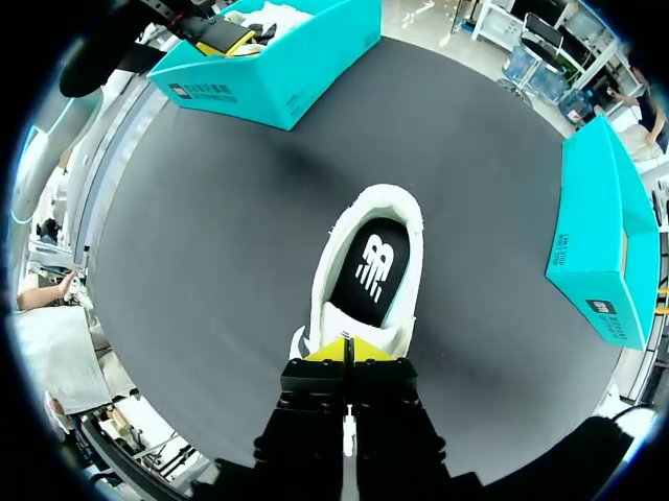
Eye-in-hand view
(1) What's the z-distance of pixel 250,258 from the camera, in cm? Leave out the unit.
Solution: 26
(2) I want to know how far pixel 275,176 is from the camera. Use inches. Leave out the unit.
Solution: 10
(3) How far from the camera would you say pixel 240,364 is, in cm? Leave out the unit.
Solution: 25
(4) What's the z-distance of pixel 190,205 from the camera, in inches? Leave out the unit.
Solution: 11
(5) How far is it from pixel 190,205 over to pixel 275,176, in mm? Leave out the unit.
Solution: 155
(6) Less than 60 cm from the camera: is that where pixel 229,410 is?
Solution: Yes
